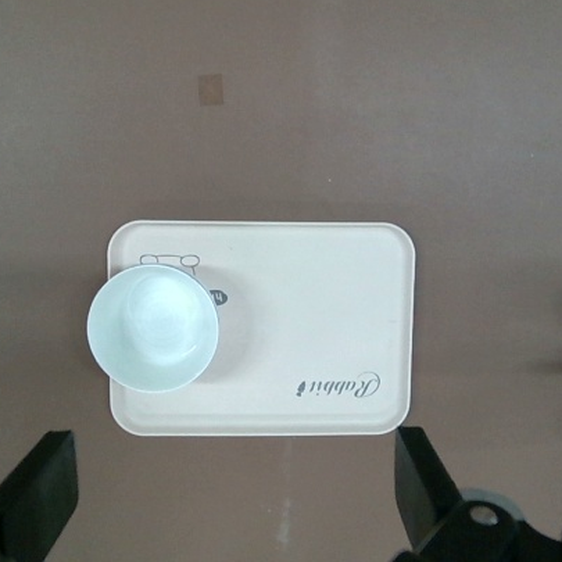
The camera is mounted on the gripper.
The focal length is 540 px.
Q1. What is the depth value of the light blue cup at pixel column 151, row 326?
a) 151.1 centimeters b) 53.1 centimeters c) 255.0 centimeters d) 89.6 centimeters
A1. b

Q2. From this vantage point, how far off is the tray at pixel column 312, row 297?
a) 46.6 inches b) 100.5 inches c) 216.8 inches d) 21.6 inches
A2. d

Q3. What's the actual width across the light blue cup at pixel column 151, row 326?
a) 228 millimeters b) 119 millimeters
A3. b

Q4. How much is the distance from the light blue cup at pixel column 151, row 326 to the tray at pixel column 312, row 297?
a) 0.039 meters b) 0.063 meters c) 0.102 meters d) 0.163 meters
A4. d

